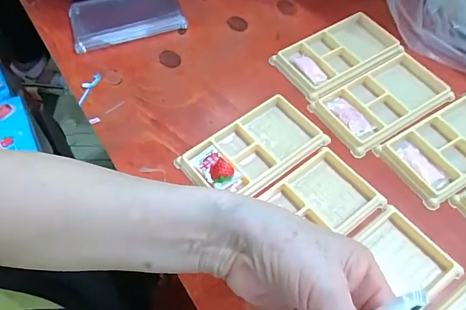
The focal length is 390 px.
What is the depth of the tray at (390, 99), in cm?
40.8
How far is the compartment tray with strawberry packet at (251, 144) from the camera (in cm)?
38.3
